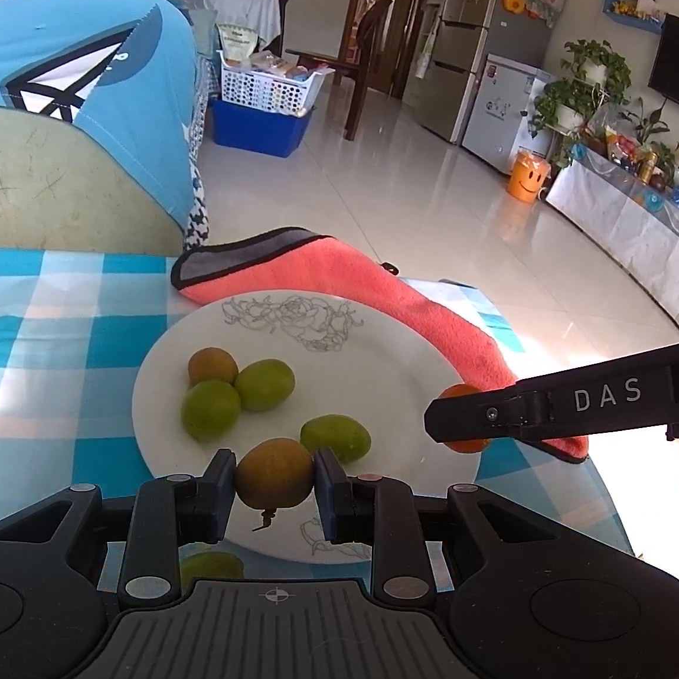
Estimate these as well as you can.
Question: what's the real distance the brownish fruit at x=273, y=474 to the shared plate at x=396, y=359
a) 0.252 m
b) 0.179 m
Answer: b

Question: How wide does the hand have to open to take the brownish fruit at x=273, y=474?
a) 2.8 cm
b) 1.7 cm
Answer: a

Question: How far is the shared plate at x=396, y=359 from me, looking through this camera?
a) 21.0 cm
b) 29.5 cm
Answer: b

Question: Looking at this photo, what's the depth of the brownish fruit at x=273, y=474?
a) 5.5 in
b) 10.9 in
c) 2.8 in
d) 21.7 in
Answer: a

